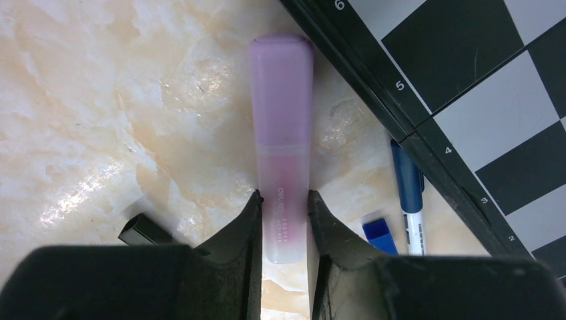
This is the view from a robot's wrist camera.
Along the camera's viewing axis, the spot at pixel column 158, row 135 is 13 centimetres out.
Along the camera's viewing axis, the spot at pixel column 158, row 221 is 16 centimetres out.
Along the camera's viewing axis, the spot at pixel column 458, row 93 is 10 centimetres out.
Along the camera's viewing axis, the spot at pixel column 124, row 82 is 12 centimetres out.
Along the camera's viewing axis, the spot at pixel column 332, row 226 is 10 centimetres out.
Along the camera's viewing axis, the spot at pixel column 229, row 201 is 15 centimetres out.
